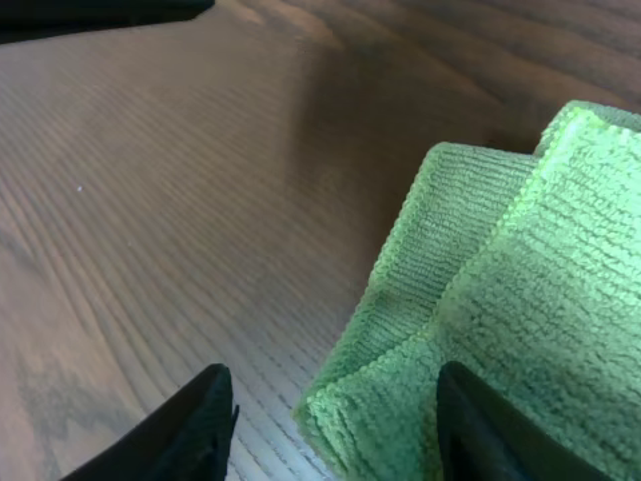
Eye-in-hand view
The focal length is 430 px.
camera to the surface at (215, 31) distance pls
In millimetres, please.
250
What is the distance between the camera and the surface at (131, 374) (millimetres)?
190
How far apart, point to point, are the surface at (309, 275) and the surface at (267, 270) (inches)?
0.8
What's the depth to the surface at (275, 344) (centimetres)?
16.6
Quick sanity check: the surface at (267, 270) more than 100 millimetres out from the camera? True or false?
true
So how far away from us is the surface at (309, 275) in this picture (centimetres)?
17.0
